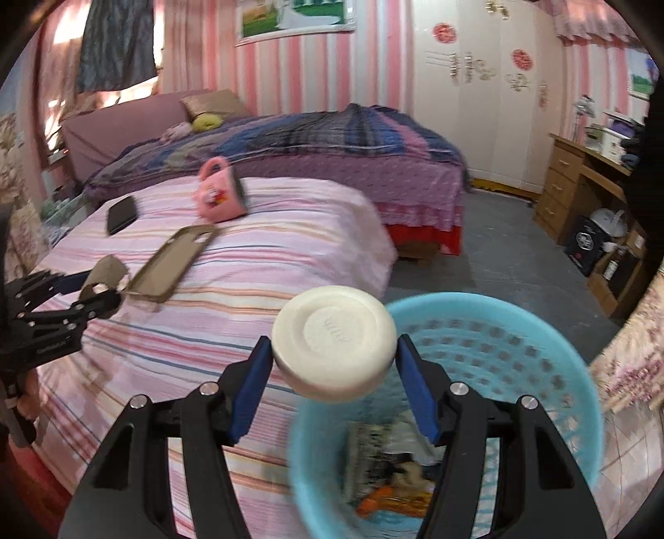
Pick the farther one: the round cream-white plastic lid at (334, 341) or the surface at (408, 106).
That's the surface at (408, 106).

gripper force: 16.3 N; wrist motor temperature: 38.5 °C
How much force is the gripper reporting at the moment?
The gripper is reporting a force of 16.3 N.

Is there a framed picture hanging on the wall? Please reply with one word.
Yes

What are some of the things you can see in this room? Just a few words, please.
Beds, basket, wardrobe, desk, curtains, phone, tray

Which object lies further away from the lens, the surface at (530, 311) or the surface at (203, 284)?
The surface at (530, 311) is farther.

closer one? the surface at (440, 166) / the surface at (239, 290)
The surface at (239, 290) is in front.

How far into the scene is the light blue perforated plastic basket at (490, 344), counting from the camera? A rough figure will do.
I'd estimate 22 centimeters.

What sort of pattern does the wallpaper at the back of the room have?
The wallpaper has vertical pink and white stripes.

